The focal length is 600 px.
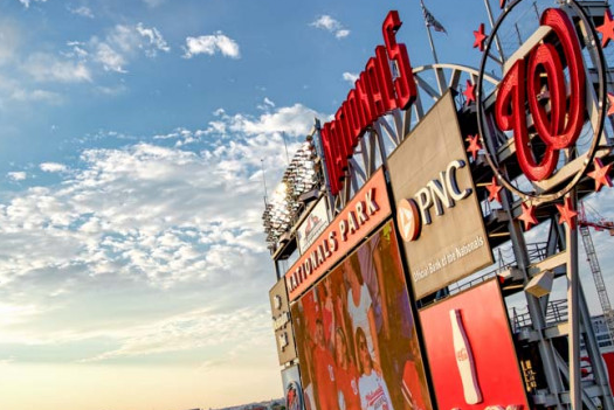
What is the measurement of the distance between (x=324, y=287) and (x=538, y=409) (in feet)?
43.7

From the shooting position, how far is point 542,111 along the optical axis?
13252 mm

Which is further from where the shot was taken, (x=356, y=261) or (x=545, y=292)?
(x=356, y=261)

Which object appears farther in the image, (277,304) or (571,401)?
(277,304)

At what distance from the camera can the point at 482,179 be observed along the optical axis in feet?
54.4

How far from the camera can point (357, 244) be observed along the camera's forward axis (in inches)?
903

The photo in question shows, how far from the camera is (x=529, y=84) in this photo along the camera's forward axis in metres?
13.3

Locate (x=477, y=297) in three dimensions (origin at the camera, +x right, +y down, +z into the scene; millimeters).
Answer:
(4442, 2401, 15377)

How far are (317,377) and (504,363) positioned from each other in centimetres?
1614

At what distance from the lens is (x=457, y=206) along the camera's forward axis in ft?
53.3

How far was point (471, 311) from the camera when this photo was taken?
51.2ft

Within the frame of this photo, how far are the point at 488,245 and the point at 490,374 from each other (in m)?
3.27

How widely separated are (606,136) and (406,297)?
909 centimetres

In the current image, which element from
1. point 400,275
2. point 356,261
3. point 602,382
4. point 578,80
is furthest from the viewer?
point 356,261

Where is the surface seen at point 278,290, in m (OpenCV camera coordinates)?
(-1.69, 5.27, 36.82)

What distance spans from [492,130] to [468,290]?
426 cm

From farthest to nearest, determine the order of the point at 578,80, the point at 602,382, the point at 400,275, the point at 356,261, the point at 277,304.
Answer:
the point at 277,304 > the point at 356,261 > the point at 400,275 > the point at 602,382 > the point at 578,80

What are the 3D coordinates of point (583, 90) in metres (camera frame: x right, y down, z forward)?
(5.42, -2.24, 11.62)

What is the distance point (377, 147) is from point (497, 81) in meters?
8.58

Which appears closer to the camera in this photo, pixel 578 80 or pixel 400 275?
pixel 578 80

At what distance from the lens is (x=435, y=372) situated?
17712 millimetres

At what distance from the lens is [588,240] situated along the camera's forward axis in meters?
61.4

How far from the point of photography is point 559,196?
12.6 meters
